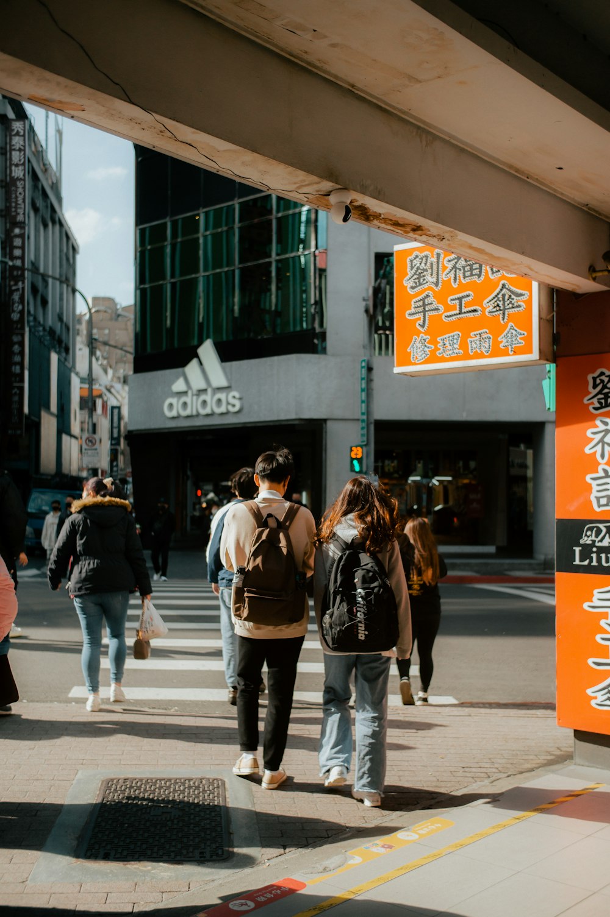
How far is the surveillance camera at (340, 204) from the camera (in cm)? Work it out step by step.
Edge pixels: (339, 189), (342, 224)
Real size ≈ 17.4 cm
Apparent size = sqrt((342 - 339)^2 + (224 - 189)^2) = 35 px
Focal length ≈ 880 px
Distance from the camera = focal length * real size / apparent size = 880 * 17.4 / 35 = 437.5 cm
